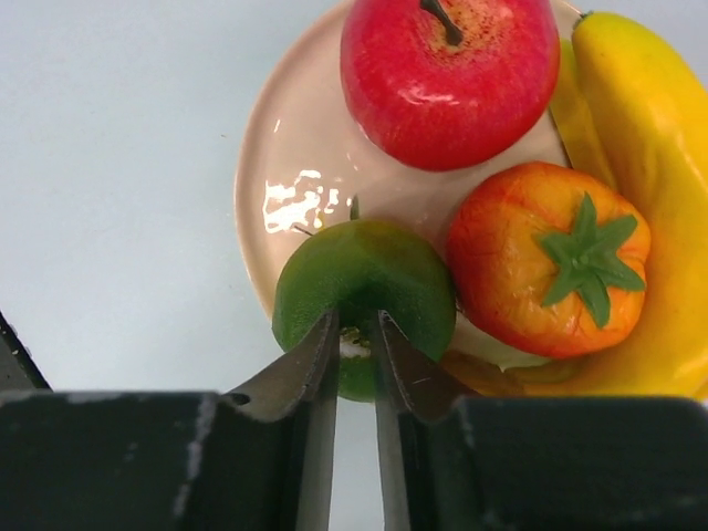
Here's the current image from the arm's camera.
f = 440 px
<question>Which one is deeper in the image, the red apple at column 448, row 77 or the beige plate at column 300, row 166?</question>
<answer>the beige plate</answer>
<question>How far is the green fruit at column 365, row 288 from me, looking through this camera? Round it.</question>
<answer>16 centimetres</answer>
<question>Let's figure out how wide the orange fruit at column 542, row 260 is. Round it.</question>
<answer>8 centimetres</answer>
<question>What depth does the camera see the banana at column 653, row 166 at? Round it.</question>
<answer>16 centimetres</answer>
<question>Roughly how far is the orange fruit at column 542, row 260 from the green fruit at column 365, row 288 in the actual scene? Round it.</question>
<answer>7 centimetres</answer>
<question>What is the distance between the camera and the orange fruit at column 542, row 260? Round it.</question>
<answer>16 centimetres</answer>
